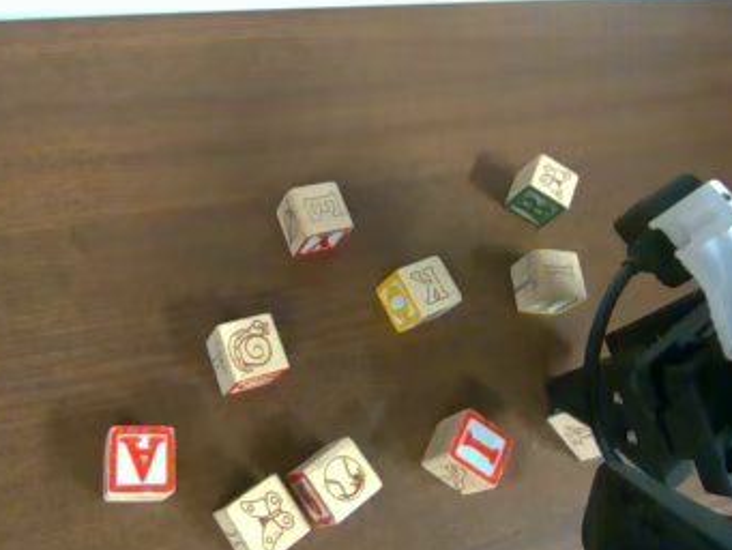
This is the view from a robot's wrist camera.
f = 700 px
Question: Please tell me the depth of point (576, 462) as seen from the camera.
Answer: I'd estimate 43.6 cm.

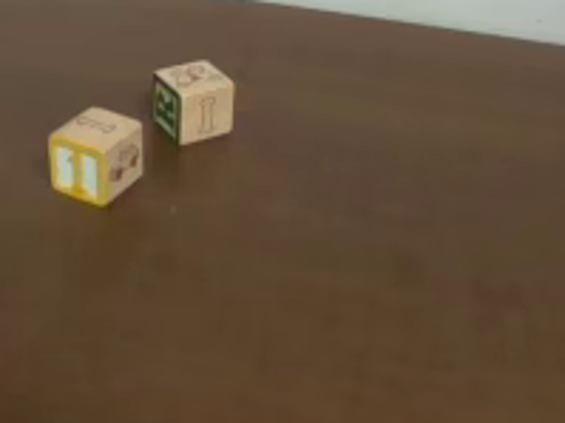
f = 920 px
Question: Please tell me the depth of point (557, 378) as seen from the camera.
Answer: I'd estimate 35.6 cm.

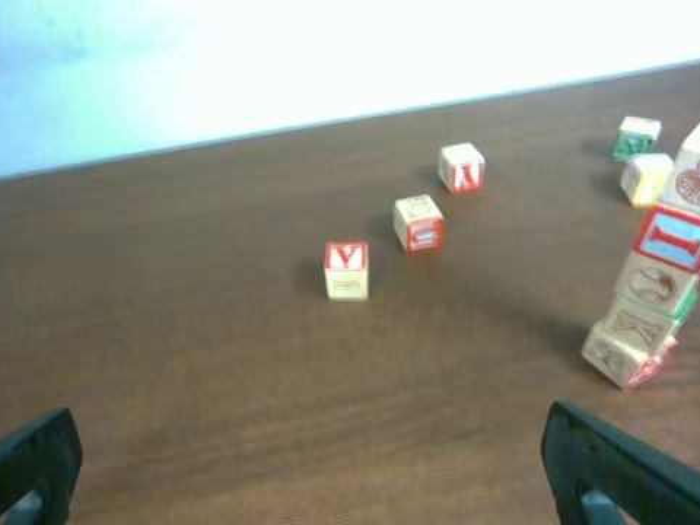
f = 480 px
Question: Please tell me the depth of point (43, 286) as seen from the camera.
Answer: I'd estimate 39.3 cm.

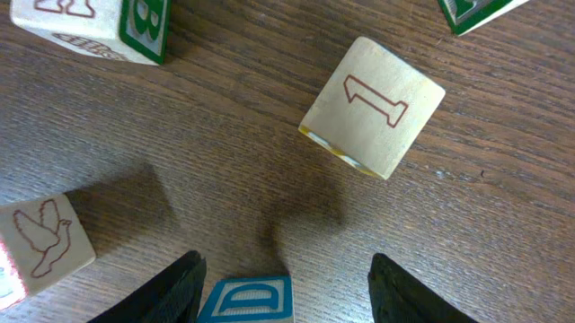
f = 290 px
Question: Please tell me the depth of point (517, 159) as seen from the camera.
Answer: I'd estimate 11.5 cm.

